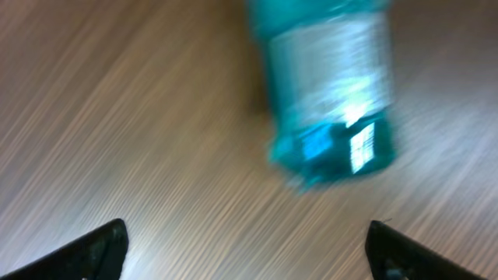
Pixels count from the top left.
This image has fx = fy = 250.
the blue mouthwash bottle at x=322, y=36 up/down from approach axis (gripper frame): up: 0.065 m
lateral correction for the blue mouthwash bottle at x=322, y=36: right
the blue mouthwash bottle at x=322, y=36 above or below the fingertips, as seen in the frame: above
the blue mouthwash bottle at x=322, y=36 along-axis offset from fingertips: 0.080 m
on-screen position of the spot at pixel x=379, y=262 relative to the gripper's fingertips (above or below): below
